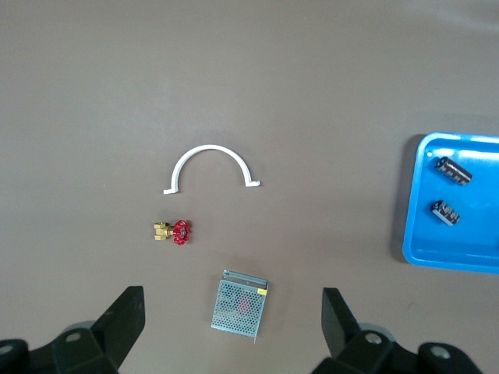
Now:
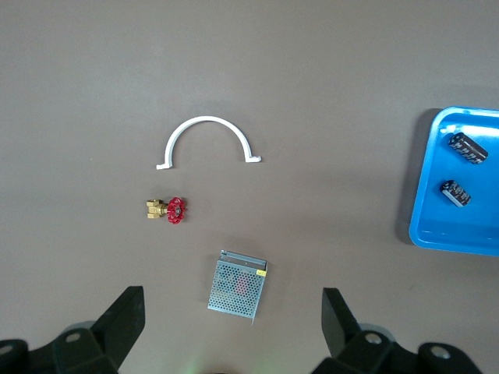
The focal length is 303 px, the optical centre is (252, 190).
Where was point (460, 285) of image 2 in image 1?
[457, 303]
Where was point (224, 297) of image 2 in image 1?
[226, 316]
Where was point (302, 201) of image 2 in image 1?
[300, 222]
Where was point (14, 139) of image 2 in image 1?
[35, 168]
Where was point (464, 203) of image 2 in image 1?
[454, 222]
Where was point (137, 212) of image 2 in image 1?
[145, 234]
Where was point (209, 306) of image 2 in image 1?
[212, 325]
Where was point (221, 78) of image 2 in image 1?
[223, 110]
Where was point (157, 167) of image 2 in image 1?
[164, 192]
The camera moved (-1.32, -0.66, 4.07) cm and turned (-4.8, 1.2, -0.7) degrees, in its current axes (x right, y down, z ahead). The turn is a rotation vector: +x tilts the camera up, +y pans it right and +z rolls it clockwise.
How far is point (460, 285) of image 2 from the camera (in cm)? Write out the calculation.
Match in image 1: (457, 303)
Lens distortion: small
Corrected for the turn = (457, 303) rotated by (4.8, -1.2, 0.7) degrees = (441, 276)
Parallax in x = 441 - 460 = -19 px
Pixels from centre = 441 - 252 = 189 px
Depth = (focal length * move right - pixels from centre * move ahead) / parallax = (303 * (-1.32) - 189 * 4.07) / (-19) = (-399.96 - 769.23) / (-19) = -1169.19 / (-19) = 61.5 cm
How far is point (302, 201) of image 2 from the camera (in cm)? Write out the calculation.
Match in image 1: (300, 222)
Lens distortion: small
Corrected for the turn = (300, 222) rotated by (4.8, -1.2, 0.7) degrees = (293, 197)
Parallax in x = 293 - 302 = -9 px, too small to triangulate
Depth ≈ 59.7 cm
